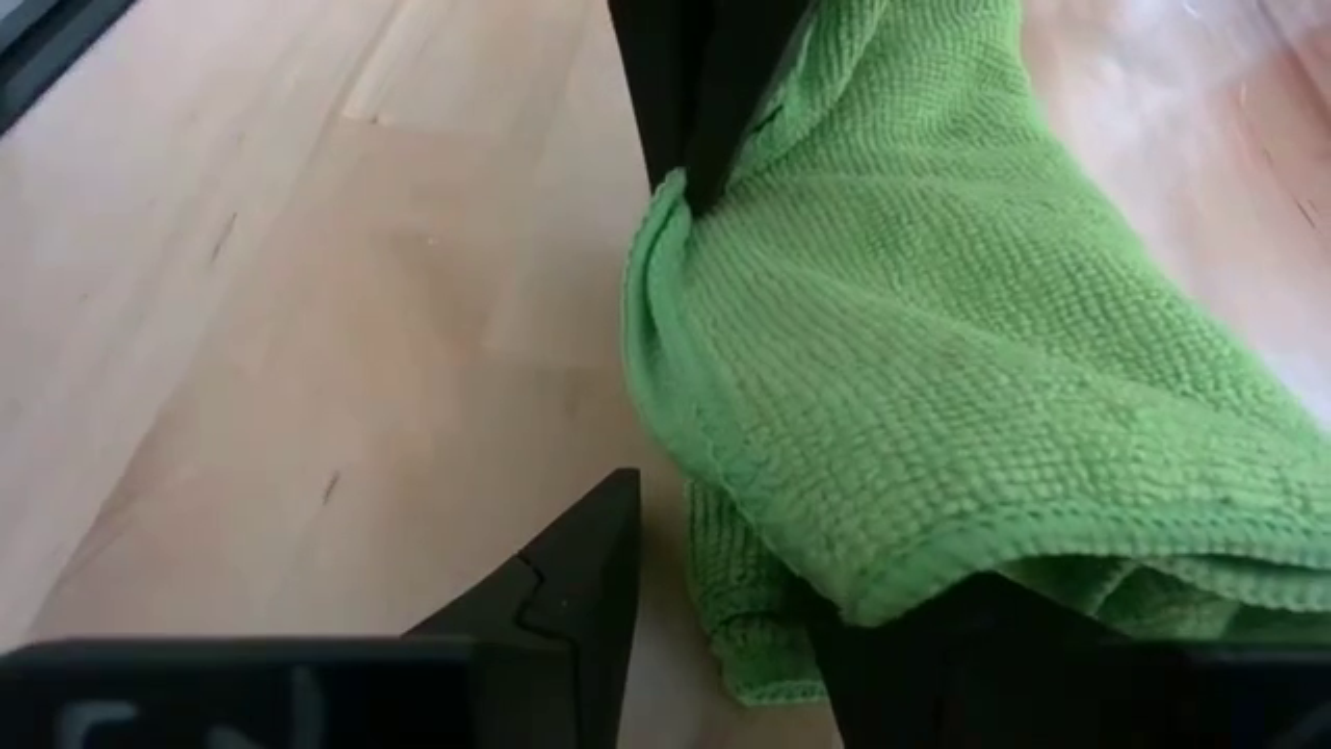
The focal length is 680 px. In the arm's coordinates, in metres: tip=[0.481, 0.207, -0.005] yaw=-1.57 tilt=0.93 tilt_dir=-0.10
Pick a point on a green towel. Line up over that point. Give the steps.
Green towel: at (945, 398)
Where the gripper would land: (724, 493)
Gap right in the picture: about 0.018 m
Gap up in the picture: about -0.004 m
Picture right, in the arm's axes = (cos(yaw), sin(yaw)) = (cos(-1.57), sin(-1.57)) = (0.001, -1.000)
Picture up, in the arm's axes = (-sin(yaw), cos(yaw)) = (1.000, 0.001)
Move = gap right * picture right + gap up * picture up = 0.018 * (0.001, -1.000) + (-0.004) * (1.000, 0.001) = (-0.004, -0.018) m
New position = tip + move = (0.481, 0.207) + (-0.004, -0.018) = (0.477, 0.189) m
Length of the move = sqrt((-0.004)^2 + (-0.018)^2) = 0.018 m
Lined up before moving (within 0.02 m)? 0.018 < 0.02, so yes
